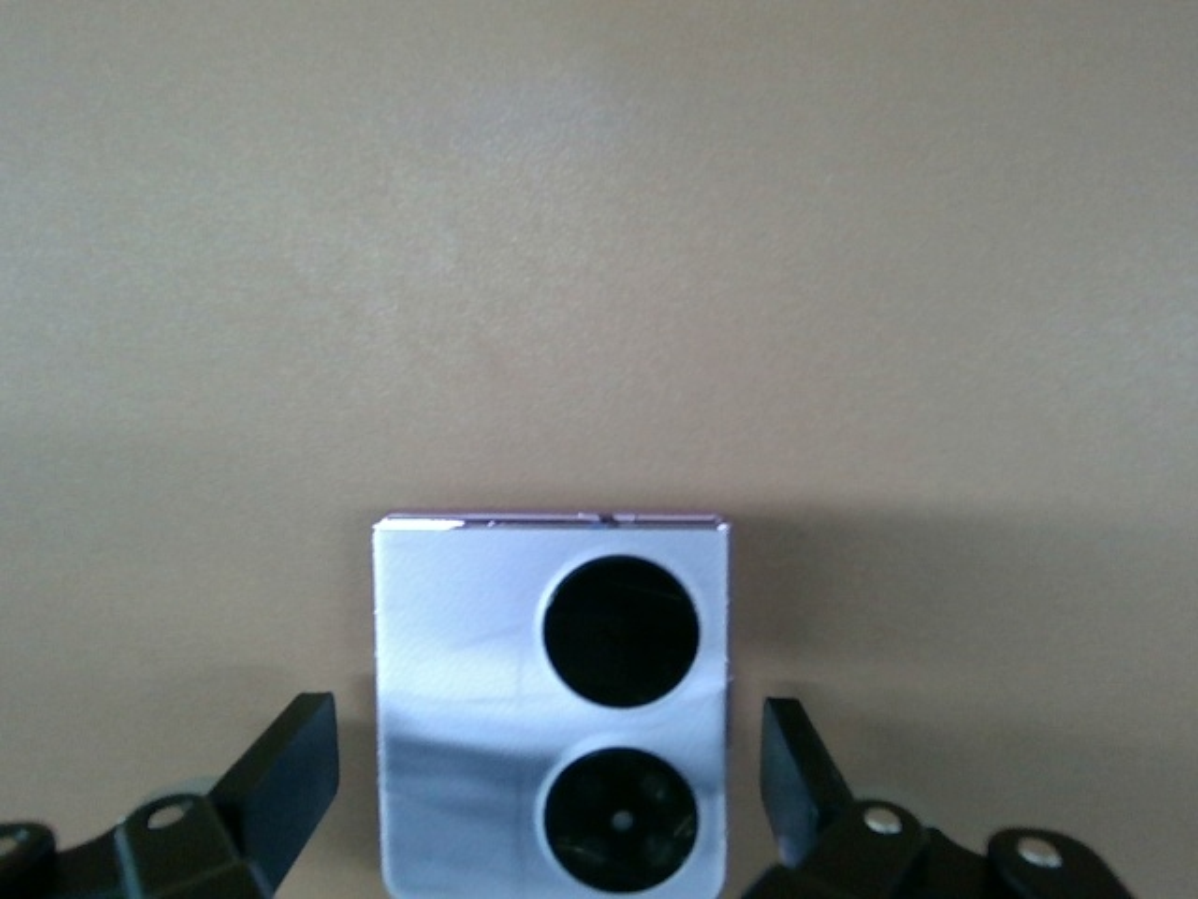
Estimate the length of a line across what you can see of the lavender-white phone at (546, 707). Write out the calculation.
Real span ≈ 7.2 cm
Opposite edges: (377, 707), (727, 707)
Span in pixels = 727 - 377 = 350 px
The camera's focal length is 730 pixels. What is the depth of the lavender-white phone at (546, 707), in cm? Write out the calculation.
Distance = focal length * real span / span in pixels = 730 * 7.2 / 350 = 15.0 cm
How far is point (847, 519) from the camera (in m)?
0.16
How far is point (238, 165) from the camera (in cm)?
16.2
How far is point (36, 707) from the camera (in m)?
0.17
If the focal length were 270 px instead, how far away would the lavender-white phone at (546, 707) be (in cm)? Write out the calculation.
Distance = focal length * real span / span in pixels = 270 * 7.2 / 350 = 5.6 cm
